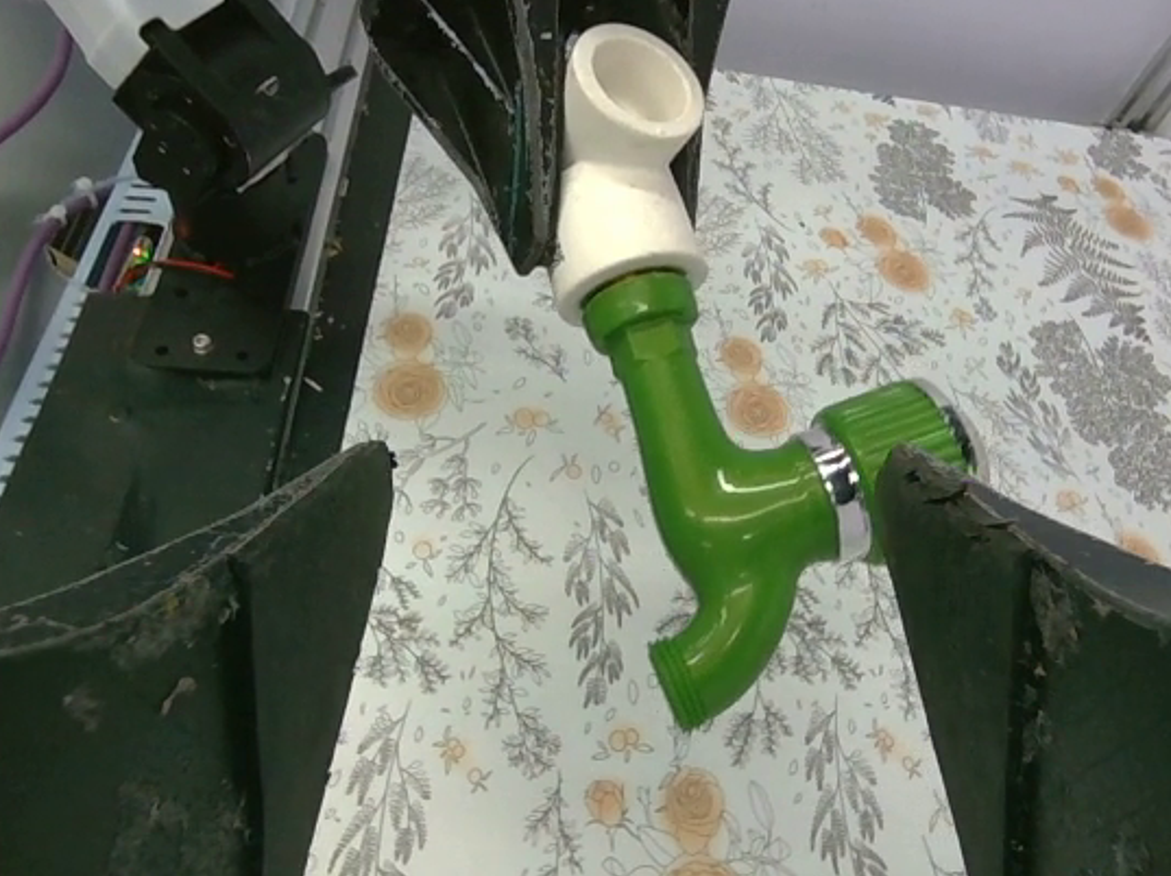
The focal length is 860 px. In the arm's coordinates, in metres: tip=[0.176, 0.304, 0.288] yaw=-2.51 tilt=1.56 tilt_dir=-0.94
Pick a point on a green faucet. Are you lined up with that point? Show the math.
Green faucet: at (746, 519)
Where the gripper would land if lowered straight down: (496, 806)
Error right in the picture ≈ 0.029 m
Error up in the picture ≈ 0.005 m
Picture right, in the arm's axes = (cos(yaw), sin(yaw)) = (cos(-2.51), sin(-2.51)) = (-0.807, -0.590)
Picture up, in the arm's axes = (-sin(yaw), cos(yaw)) = (0.590, -0.807)
Move = error right × picture right + error up × picture up = 0.029 × (-0.807, -0.590) + 0.005 × (0.590, -0.807) = (-0.020, -0.021) m
Target = tip + move = (0.176, 0.304) + (-0.020, -0.021) = (0.156, 0.283) m
Length of the move = √((-0.020)² + (-0.021)²) = 0.029 m
Lined up (within 0.02 m)? 0.029 ≥ 0.02, so no
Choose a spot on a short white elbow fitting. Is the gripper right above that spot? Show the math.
Short white elbow fitting: at (635, 101)
Where the gripper would land if lowered straight down: (496, 806)
Error right in the picture ≈ 0.000 m
Error up in the picture ≈ 0.099 m
Picture right, in the arm's axes = (cos(yaw), sin(yaw)) = (cos(-2.51), sin(-2.51)) = (-0.807, -0.590)
Picture up, in the arm's axes = (-sin(yaw), cos(yaw)) = (0.590, -0.807)
Move = error right × picture right + error up × picture up = 0.000 × (-0.807, -0.590) + 0.099 × (0.590, -0.807) = (0.058, -0.080) m
Target = tip + move = (0.176, 0.304) + (0.058, -0.080) = (0.234, 0.224) m
Length of the move = √(0.058² + (-0.080)²) = 0.099 m
Lined up (within 0.02 m)? 0.099 ≥ 0.02, so no
